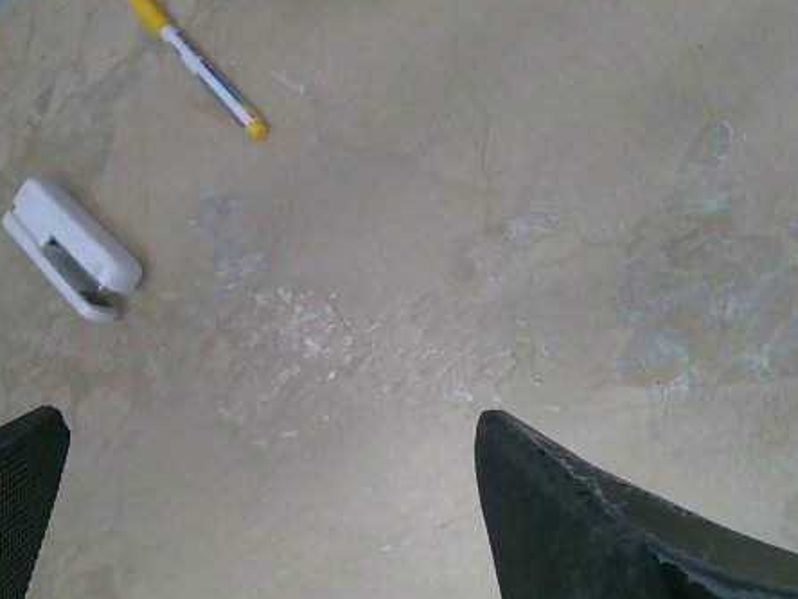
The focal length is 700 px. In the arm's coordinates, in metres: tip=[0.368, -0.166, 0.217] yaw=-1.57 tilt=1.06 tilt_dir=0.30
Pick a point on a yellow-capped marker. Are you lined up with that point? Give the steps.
Yellow-capped marker: at (146, 8)
Where the gripper would land if lowered straight down: (490, 417)
Error right in the picture ≈ -0.193 m
Error up in the picture ≈ 0.247 m
Picture right, in the arm's axes = (cos(yaw), sin(yaw)) = (cos(-1.57), sin(-1.57)) = (0.001, -1.000)
Picture up, in the arm's axes = (-sin(yaw), cos(yaw)) = (1.000, 0.001)
Move = error right × picture right + error up × picture up = -0.193 × (0.001, -1.000) + 0.247 × (1.000, 0.001) = (0.247, 0.193) m
Target = tip + move = (0.368, -0.166) + (0.247, 0.193) = (0.615, 0.027) m
Distance to move = √(0.247² + 0.193²) = 0.313 m
Lined up (within 0.02 m)? 0.313 ≥ 0.02, so no
